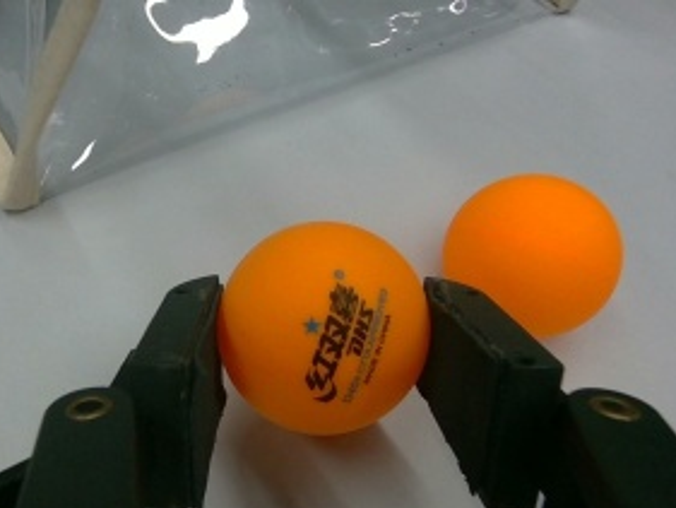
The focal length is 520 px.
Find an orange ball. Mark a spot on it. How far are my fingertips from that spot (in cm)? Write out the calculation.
Where the fingertips would meet: at (319, 318), depth: about 11.2 cm
Orange ball: at (532, 246), depth: about 11.0 cm
Ahead = object depth - fingertip depth = 11.0 - 11.2 = -0.2 cm
Right of the fingertips: about 4.5 cm
Down from the fingertips: about -1.5 cm
Straight-line distance = sqrt(ahead^2 + right^2 + down^2) = sqrt((-0.2)^2 + 4.5^2 + (-1.5)^2) = 4.7 cm
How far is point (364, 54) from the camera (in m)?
0.20
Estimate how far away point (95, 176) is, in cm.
15.7
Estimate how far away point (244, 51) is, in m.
0.20
